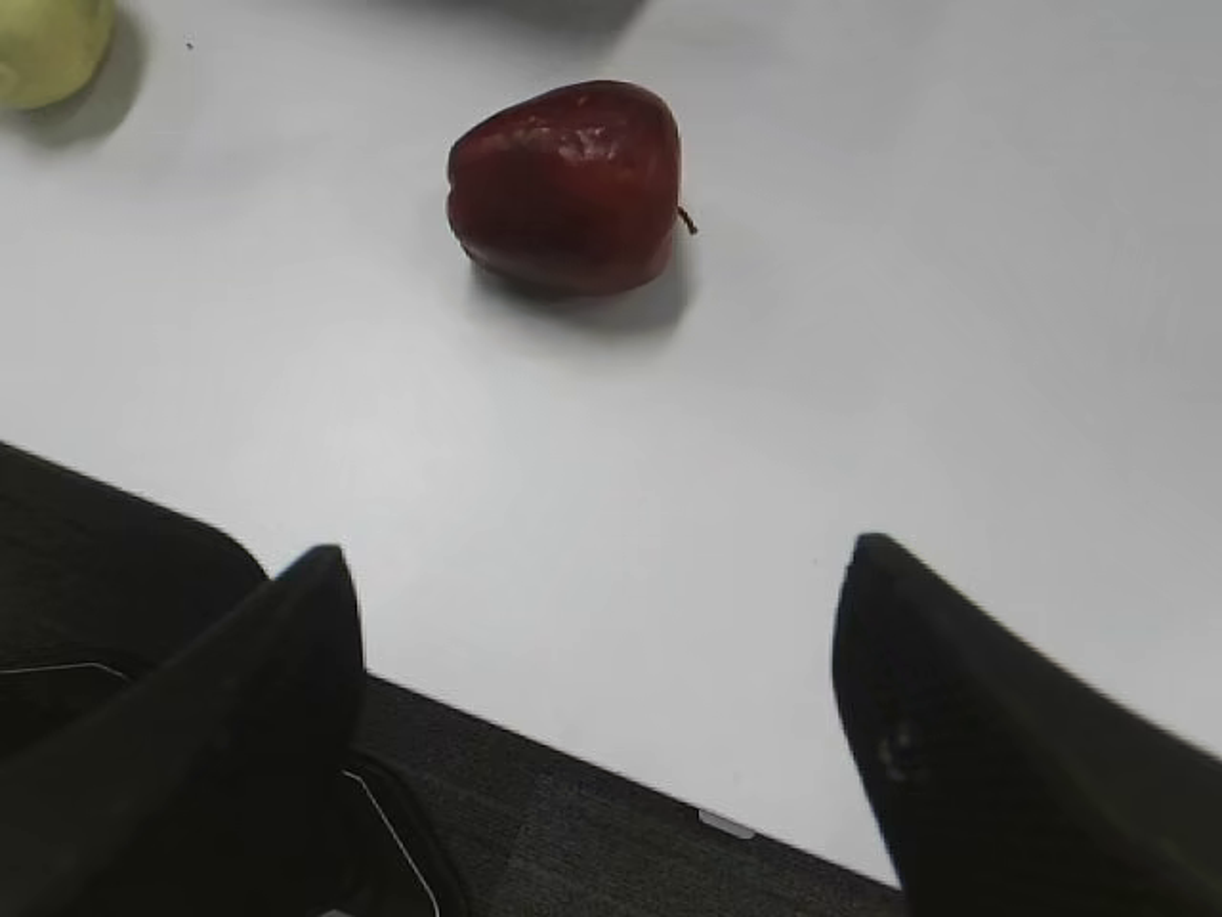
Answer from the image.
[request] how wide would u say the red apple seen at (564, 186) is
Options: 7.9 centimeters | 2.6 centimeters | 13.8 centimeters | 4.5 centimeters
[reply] 7.9 centimeters
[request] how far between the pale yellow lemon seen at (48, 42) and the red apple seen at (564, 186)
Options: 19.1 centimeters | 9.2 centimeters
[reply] 19.1 centimeters
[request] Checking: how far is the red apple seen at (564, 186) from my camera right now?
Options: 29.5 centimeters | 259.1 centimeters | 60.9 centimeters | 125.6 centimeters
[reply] 29.5 centimeters
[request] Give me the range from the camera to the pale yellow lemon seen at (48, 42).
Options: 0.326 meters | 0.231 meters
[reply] 0.326 meters
